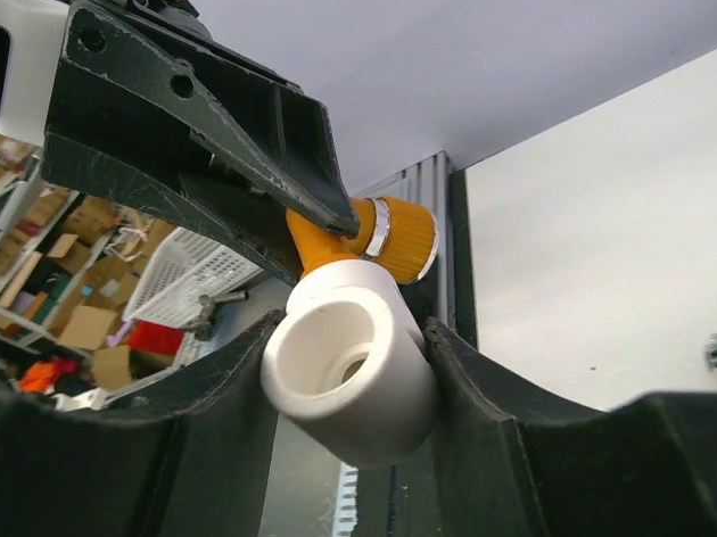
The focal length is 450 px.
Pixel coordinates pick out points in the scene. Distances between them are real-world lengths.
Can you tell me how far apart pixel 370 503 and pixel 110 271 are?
3513mm

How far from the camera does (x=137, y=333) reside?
2561 millimetres

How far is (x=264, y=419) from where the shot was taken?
112 mm

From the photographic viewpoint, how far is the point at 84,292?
10.965ft

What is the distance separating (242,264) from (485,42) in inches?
20.54

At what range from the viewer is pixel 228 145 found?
0.160m

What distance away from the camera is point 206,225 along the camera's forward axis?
0.174 metres

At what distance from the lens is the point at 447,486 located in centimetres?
9.8

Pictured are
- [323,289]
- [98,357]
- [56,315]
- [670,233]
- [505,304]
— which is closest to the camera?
[323,289]

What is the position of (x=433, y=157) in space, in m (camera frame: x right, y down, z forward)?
(0.120, -0.178, 0.716)

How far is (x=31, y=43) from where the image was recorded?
6.54 inches

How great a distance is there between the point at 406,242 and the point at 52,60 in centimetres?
15.6

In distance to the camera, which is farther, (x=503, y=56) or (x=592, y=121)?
(x=503, y=56)

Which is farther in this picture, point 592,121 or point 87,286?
point 87,286

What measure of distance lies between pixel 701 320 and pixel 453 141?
1.458 feet

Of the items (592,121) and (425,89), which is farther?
(425,89)

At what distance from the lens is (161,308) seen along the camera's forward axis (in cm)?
87.5

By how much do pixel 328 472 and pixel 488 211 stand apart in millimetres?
365

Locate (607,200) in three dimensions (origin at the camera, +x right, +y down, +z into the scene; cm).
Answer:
(25.9, -7.1, 46.1)

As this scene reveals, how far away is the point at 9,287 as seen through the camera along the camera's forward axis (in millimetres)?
3232

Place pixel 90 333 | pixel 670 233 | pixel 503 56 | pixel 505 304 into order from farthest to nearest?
pixel 90 333 > pixel 503 56 > pixel 505 304 > pixel 670 233

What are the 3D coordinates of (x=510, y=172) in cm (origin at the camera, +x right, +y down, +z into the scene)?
(19.9, -12.6, 58.1)

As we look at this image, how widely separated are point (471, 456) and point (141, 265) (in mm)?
3463
